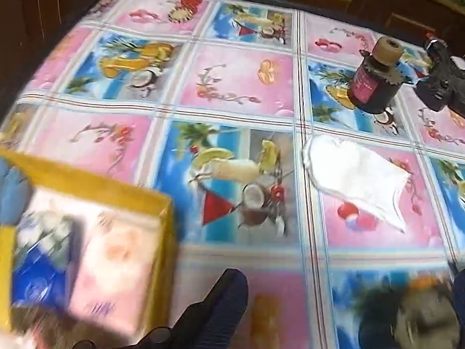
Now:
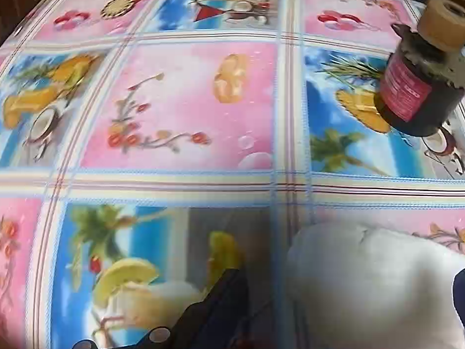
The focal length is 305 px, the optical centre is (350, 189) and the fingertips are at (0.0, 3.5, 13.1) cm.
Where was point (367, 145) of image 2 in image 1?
[342, 113]
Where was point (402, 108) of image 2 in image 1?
[362, 95]
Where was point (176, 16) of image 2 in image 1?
[225, 30]
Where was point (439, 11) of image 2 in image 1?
[382, 44]
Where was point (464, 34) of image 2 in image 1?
[395, 56]
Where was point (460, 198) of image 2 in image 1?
[394, 145]
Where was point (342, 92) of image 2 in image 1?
[329, 87]
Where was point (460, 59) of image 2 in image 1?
[396, 70]
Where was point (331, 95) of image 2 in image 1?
[323, 87]
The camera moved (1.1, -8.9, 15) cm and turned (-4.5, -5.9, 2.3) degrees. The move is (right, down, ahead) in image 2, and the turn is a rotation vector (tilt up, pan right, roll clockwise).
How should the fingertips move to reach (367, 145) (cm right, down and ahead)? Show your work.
Match in image 1: (342, 113)
Lens distortion: small
Without the rotation = (342, 113) rotated by (4.5, 5.9, -2.3) degrees = (370, 87)
Parallax in y = 87 - 145 = -58 px
Pixels from centre = 87 - 189 = -102 px
Depth = (focal length · move down - pixels from centre · move ahead) / parallax = (305 · (-8.9) - (-102) · 15) / (-58) = (-2714.5 - (-1530)) / (-58) = -1184.5 / (-58) = 20.4 cm
Right of the camera = (x - centre x) · depth / focal length = (367 - 350) · 20.4 / 305 = 1.1 cm
Down from the camera = (y - centre y) · depth / focal length = (145 - 189) · 20.4 / 305 = -2.9 cm
Offset = (right, down, depth) - fingertips = (1.1, -2.9, 20.4) - (0.0, 3.5, 13.1) = (1.1, -6.4, 7.3) cm
Between the fingers? no
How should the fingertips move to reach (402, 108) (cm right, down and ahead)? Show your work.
Match in image 1: (362, 95)
Lens distortion: too large to triangulate
Depth by eye ≈ 19.7 cm
Right of the camera ≈ 3.5 cm
Down from the camera ≈ -5.4 cm
Offset = (right, down, depth) - fingertips = (3.5, -5.4, 19.7) - (0.0, 3.5, 13.1) = (3.5, -8.9, 6.6) cm
Between the fingers? no
